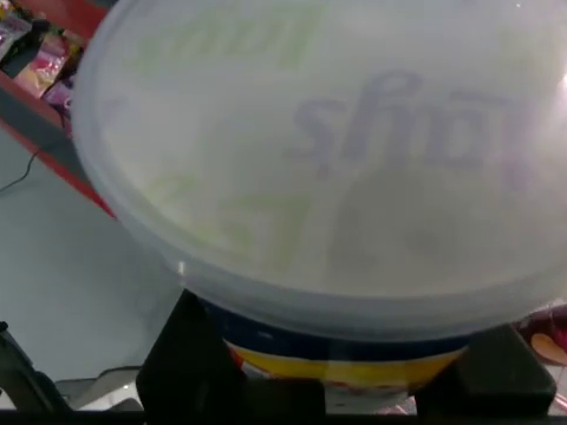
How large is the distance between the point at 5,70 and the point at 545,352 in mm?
1268

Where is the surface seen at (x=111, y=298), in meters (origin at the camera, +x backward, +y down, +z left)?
(-1.176, 0.259, 0.517)

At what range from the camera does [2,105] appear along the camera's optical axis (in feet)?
4.89

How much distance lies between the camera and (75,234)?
127.0cm

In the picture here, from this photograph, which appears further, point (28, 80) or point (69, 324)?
point (69, 324)

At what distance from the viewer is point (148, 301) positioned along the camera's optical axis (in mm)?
1160

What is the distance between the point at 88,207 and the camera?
4.282 ft

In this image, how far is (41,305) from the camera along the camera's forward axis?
1184 millimetres

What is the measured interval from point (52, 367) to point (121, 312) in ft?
0.76

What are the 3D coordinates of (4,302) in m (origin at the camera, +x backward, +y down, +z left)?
(-1.197, 0.277, 0.854)

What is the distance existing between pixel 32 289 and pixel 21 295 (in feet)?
0.11

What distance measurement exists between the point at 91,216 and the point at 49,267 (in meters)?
0.20

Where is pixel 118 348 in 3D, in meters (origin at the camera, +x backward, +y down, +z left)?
(-1.113, 0.390, 0.470)

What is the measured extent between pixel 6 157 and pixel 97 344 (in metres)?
0.80

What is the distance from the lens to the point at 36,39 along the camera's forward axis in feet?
3.37

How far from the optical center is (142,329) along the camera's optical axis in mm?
1129

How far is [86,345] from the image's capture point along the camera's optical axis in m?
1.12

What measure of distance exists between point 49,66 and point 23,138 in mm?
616

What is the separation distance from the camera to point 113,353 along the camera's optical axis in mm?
1110
